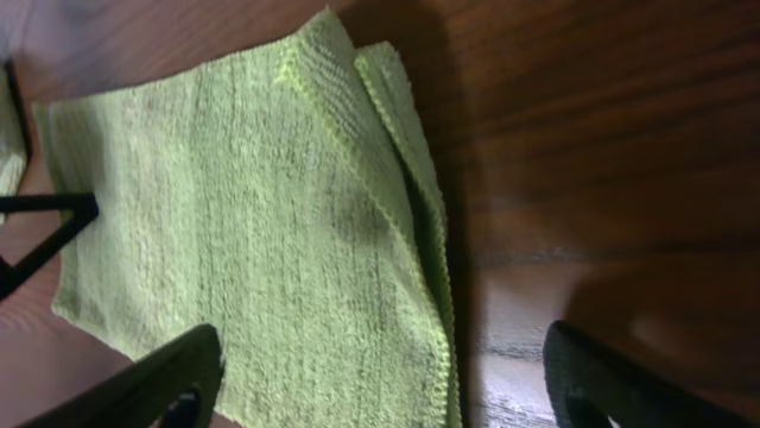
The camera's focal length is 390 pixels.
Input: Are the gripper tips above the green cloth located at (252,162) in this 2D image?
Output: no
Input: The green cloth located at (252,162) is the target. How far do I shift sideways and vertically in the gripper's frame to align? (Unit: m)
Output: 0.051 meters left, 0.025 meters up
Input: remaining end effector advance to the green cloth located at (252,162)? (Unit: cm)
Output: ~7.8 centimeters
